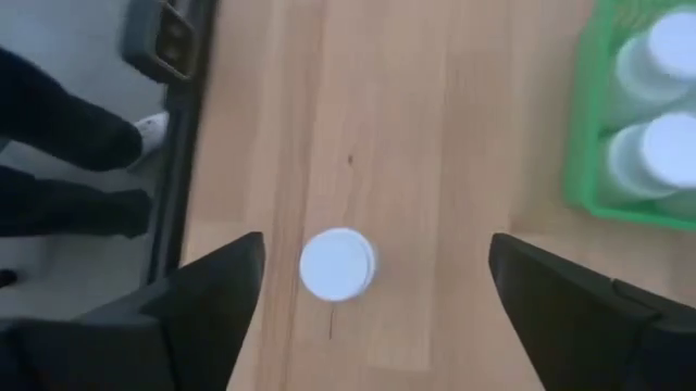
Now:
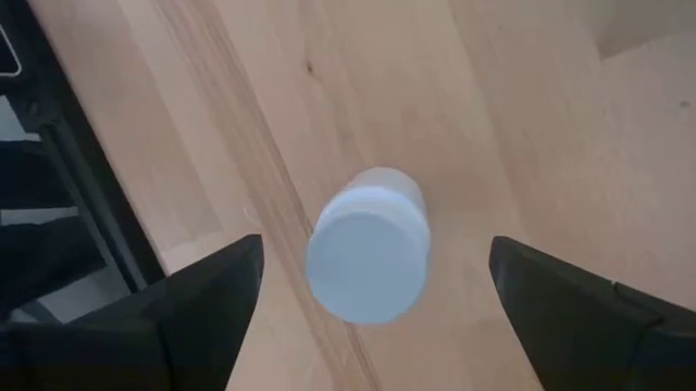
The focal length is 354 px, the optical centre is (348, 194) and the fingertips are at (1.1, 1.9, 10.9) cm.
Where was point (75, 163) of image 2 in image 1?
[178, 139]
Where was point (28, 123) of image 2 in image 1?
[170, 105]
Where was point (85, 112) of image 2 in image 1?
[202, 114]
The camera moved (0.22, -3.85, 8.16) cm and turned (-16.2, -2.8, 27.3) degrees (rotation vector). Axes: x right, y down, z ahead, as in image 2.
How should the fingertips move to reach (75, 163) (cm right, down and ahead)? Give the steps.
Match in image 1: (178, 139)
Lens distortion: small
Corrected for the turn = (178, 139) rotated by (16.2, 2.8, -27.3) degrees = (160, 122)
Parallax in x = 160 − 75 = 85 px
Pixels from centre = 160 − 348 = -188 px
Depth = (focal length × move right − pixels from centre × move ahead) ÷ parallax = (354 × 0.22 − (-188) × 8.16) ÷ 85 = (77.88 − (-1534.08)) ÷ 85 = 1611.96 ÷ 85 = 19.0 cm
Right of the camera ≈ -14.9 cm
Down from the camera ≈ -1.7 cm
Offset = (right, down, depth) − fingertips = (-14.9, -1.7, 19.0) − (1.1, 1.9, 10.9) = (-16.0, -3.6, 8.1) cm
Between the fingers? no
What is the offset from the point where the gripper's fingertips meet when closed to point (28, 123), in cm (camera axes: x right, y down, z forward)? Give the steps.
Match in image 1: (170, 105)
Lens distortion: small
Corrected for the turn = (170, 105) rotated by (16.2, 2.8, -27.3) degrees = (132, 94)
Parallax in x = 132 − 28 = 104 px
Pixels from centre = 132 − 348 = -216 px
Depth = (focal length × move right − pixels from centre × move ahead) ÷ parallax = (354 × 0.22 − (-216) × 8.16) ÷ 104 = (77.88 − (-1762.56)) ÷ 104 = 1840.44 ÷ 104 = 17.7 cm
Right of the camera ≈ -16.2 cm
Down from the camera ≈ -3.6 cm
Offset = (right, down, depth) − fingertips = (-16.2, -3.6, 17.7) − (1.1, 1.9, 10.9) = (-17.3, -5.5, 6.8) cm
Between the fingers? no
